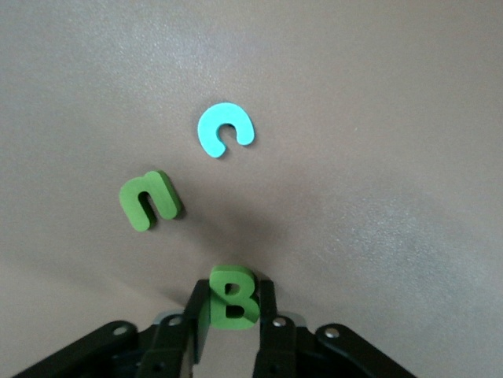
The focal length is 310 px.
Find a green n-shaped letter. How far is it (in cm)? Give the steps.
Position in the image: (154, 184)
Edges: (124, 211), (174, 189)
Span in the image = √((174 - 124)² + (211 - 189)²) = 55 px
Actual span ≈ 2.5 cm
Depth = focal length · actual span / span in the image = 310 · 2.5 / 55 = 14.1 cm
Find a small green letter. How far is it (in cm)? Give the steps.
Position in the image: (234, 310)
Edges: (234, 265), (234, 328)
Span in the image = 328 - 265 = 63 px
Actual span ≈ 3.3 cm
Depth = focal length · actual span / span in the image = 310 · 3.3 / 63 = 16.2 cm
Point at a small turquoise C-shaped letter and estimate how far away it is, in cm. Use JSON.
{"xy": [224, 113], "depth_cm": 13.6}
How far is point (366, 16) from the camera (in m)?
0.136
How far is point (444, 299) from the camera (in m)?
0.161
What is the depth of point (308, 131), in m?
0.144
